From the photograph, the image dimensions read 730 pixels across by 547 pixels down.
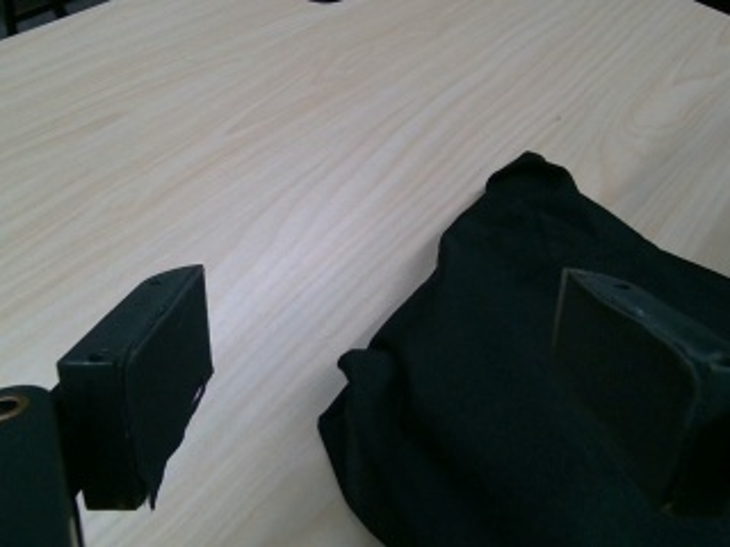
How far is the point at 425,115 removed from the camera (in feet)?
1.050

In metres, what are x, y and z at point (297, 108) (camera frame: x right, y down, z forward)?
(-0.043, -0.104, 0.309)

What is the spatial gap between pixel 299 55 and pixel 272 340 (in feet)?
0.725

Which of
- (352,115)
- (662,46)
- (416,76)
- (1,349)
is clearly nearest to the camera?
(1,349)

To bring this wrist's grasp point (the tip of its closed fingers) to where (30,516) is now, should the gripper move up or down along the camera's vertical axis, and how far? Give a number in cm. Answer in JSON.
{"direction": "down", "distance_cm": 1.7}

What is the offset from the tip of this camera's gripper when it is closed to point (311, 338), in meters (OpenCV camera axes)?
(-0.027, 0.021, 0.105)

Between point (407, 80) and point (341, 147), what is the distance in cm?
8.4

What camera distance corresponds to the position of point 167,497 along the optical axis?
6.94 inches

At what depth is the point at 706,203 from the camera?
0.302 meters

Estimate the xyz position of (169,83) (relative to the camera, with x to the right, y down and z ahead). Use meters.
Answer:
(-0.125, -0.122, 0.310)

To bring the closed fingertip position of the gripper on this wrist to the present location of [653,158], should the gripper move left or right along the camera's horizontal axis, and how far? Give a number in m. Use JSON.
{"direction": "right", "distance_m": 0.179}

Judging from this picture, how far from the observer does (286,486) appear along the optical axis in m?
0.183

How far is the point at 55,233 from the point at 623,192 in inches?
12.31

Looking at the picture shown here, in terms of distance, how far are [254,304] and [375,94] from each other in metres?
0.175

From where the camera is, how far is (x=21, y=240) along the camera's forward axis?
23.0 centimetres

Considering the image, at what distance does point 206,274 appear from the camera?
0.232 meters

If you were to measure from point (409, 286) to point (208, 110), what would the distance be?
0.555 feet

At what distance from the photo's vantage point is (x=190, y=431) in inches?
7.49

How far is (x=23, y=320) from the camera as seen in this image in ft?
0.680

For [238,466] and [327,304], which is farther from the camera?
[327,304]

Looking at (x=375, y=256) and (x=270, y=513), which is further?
(x=375, y=256)

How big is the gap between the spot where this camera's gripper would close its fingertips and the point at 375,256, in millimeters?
137

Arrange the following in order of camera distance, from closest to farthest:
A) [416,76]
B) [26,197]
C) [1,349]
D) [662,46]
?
[1,349] < [26,197] < [416,76] < [662,46]

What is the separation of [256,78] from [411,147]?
0.114m

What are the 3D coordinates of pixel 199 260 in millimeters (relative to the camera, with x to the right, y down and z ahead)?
(-80, -6, 236)

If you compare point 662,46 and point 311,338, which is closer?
point 311,338

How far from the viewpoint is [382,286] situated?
239mm
